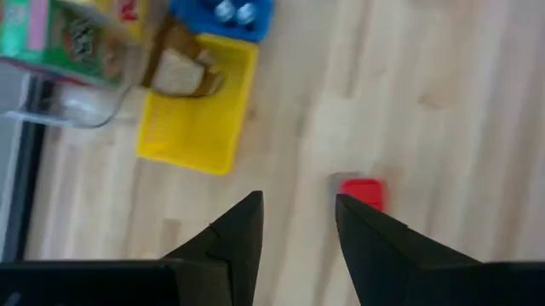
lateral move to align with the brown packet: Left 11cm.
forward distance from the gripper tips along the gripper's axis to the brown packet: 20cm.
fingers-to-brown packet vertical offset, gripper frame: Up 4cm.
